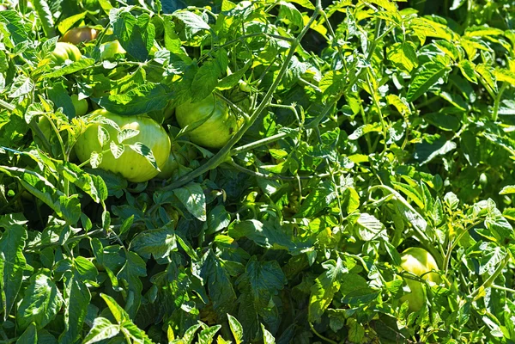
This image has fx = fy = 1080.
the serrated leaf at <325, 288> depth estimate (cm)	107
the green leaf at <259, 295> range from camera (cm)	107
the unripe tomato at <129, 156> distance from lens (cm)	103
